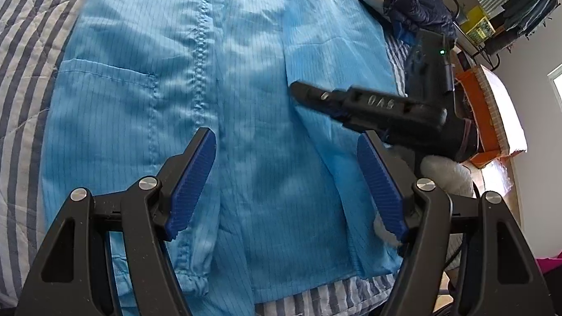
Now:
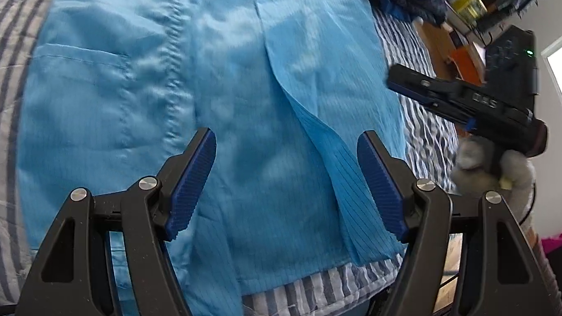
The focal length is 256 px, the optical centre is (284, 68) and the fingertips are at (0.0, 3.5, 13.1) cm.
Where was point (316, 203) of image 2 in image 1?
[326, 220]
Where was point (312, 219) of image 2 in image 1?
[322, 235]
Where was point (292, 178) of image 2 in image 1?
[306, 196]
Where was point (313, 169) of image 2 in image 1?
[325, 189]
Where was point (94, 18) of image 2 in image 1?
[122, 37]
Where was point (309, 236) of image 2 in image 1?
[319, 250]
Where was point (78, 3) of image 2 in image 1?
[105, 20]
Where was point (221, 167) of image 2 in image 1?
[242, 185]
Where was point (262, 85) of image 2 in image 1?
[281, 109]
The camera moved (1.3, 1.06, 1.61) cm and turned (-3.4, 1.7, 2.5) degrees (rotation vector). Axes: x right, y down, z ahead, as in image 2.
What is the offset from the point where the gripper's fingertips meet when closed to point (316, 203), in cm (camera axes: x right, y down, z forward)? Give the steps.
Match in image 1: (326, 220)
Lens distortion: too large to triangulate
Depth ≈ 22.7 cm
Right of the camera ≈ 3.1 cm
Down from the camera ≈ 13.4 cm
Offset = (right, down, depth) - fingertips = (3.1, 13.4, 22.7) - (0.0, 3.5, 13.1) = (3.1, 9.9, 9.6) cm
Between the fingers? no
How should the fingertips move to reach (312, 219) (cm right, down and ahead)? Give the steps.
Match in image 1: (322, 235)
Lens distortion: too large to triangulate
Depth ≈ 21.6 cm
Right of the camera ≈ 2.7 cm
Down from the camera ≈ 14.8 cm
Offset = (right, down, depth) - fingertips = (2.7, 14.8, 21.6) - (0.0, 3.5, 13.1) = (2.7, 11.3, 8.5) cm
Between the fingers? no
